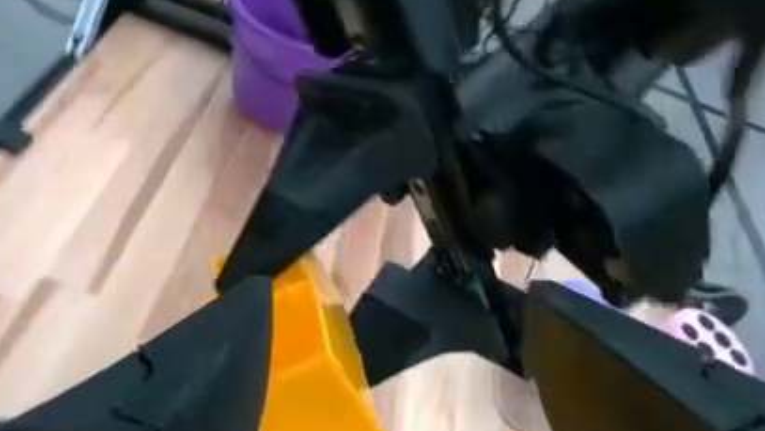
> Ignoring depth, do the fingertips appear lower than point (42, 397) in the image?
No.
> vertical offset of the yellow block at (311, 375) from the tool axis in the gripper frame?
Down by 3.9 centimetres.
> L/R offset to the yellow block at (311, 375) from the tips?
Left by 1.9 centimetres.
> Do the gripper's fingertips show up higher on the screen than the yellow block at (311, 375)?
Yes.
